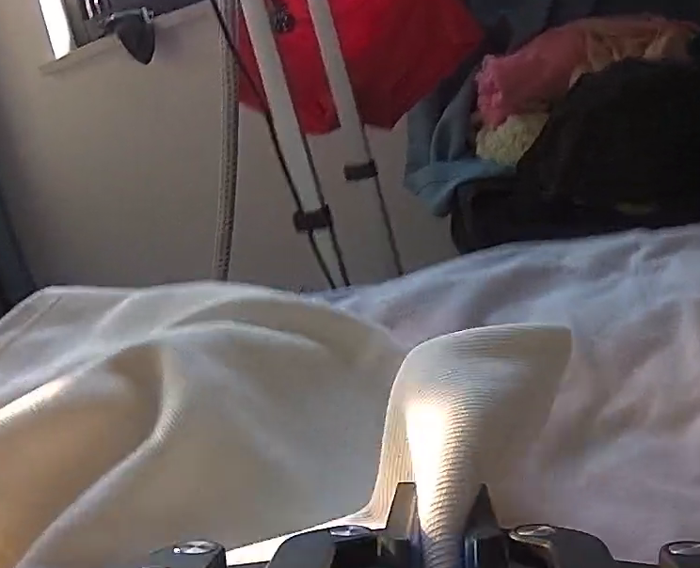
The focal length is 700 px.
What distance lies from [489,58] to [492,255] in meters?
0.79

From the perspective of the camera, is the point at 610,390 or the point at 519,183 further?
the point at 519,183

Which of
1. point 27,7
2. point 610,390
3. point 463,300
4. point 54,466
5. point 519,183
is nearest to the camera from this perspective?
point 54,466

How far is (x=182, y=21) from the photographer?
1.38 m

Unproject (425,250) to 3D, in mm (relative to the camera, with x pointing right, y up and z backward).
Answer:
(138, 61, -1280)

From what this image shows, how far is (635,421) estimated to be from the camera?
0.24 meters

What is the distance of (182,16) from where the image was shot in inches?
54.23

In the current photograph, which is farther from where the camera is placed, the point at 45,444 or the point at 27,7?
the point at 27,7

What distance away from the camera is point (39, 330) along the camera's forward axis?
0.37m

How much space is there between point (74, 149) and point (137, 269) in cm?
32.2

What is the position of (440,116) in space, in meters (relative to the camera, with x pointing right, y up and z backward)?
(0.154, 0.295, -1.200)

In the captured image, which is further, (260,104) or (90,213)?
(90,213)

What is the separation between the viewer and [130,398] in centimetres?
24.2

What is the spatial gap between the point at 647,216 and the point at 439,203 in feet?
1.28

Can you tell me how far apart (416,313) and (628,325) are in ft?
0.34

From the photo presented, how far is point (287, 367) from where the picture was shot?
26.7 centimetres

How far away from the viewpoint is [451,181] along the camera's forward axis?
1100mm

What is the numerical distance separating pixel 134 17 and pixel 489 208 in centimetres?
91.5

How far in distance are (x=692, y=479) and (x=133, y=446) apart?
0.19 metres

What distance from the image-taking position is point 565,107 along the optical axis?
0.87 m

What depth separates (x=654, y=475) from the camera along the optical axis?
218 millimetres

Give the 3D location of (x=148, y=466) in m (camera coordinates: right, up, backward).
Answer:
(-0.066, -0.058, -0.216)

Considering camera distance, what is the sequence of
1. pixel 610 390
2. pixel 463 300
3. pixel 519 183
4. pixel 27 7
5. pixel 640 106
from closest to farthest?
pixel 610 390
pixel 463 300
pixel 640 106
pixel 519 183
pixel 27 7
